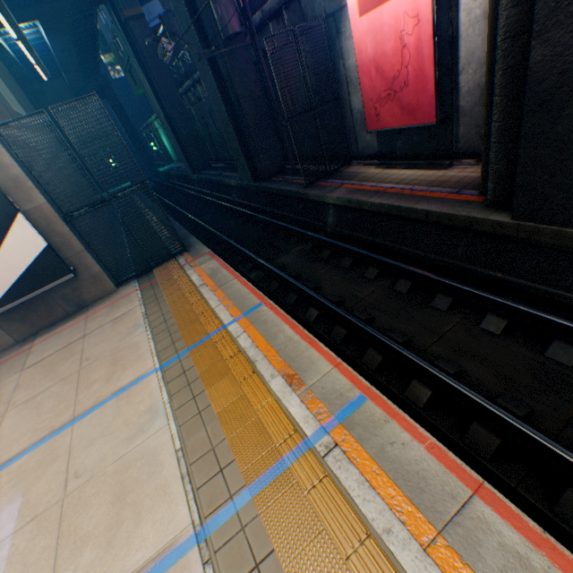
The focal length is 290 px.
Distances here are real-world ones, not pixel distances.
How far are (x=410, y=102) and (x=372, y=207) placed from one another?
3.04 m

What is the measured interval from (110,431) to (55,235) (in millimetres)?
6266

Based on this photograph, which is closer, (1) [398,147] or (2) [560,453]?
(2) [560,453]

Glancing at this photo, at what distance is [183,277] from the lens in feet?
27.6

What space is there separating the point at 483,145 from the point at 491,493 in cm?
650

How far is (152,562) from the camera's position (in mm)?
2918

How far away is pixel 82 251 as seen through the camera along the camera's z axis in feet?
27.6

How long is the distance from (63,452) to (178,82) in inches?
1177

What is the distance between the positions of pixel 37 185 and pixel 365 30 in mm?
10006

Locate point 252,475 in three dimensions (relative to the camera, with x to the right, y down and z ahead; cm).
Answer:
(-40, 219, 331)

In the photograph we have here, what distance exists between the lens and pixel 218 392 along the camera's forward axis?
14.7 ft

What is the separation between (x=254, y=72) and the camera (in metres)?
13.0

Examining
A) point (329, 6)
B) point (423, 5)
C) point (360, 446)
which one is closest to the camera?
point (360, 446)

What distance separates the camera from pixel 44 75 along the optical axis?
32.7 ft

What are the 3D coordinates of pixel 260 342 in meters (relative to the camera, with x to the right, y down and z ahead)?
(-0.47, 1.00, 5.12)

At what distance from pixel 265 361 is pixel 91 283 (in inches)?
281

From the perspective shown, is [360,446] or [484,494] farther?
[360,446]

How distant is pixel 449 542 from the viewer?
2.39 metres

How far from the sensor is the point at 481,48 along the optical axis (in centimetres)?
678

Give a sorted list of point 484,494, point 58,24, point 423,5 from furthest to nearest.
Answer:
point 58,24, point 423,5, point 484,494

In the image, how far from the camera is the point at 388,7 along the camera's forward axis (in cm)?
734

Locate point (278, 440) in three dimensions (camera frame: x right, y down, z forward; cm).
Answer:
(-9, 191, 354)

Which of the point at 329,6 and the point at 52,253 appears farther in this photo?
the point at 329,6
